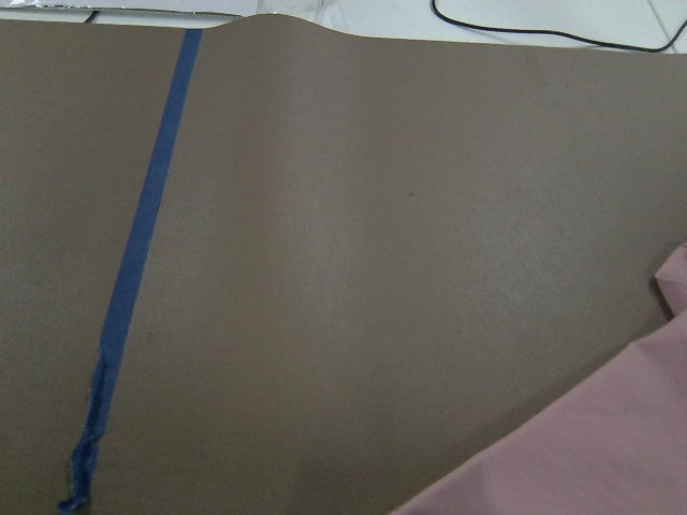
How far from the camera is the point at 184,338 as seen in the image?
195 mm

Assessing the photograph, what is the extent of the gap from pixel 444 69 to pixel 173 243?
0.590ft

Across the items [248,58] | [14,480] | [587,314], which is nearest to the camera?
[14,480]

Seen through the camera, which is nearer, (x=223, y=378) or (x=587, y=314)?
(x=223, y=378)

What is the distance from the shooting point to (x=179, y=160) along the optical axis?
0.241 meters

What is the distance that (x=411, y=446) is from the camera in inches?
7.05

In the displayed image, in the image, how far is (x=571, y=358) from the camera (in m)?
0.200

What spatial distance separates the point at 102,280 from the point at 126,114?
9.7 cm

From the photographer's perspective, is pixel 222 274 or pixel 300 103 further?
pixel 300 103

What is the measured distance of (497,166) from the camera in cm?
25.0

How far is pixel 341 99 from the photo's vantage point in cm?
26.8

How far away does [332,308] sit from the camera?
0.205m

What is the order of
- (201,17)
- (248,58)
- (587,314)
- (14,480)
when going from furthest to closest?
1. (201,17)
2. (248,58)
3. (587,314)
4. (14,480)

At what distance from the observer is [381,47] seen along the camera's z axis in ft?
0.957

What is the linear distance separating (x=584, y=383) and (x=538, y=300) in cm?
3.7

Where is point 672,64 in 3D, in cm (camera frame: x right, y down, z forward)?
(19.8, -11.8, 29.8)

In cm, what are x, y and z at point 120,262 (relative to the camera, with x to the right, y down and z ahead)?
(-9.4, 0.1, 21.1)

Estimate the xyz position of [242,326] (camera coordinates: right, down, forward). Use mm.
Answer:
(-41, 26, 199)

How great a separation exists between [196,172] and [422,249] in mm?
112

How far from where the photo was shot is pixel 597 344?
20.3 cm

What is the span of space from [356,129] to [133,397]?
0.534 ft

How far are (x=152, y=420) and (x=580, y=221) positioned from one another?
0.203 metres

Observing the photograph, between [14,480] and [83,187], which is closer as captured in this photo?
[14,480]
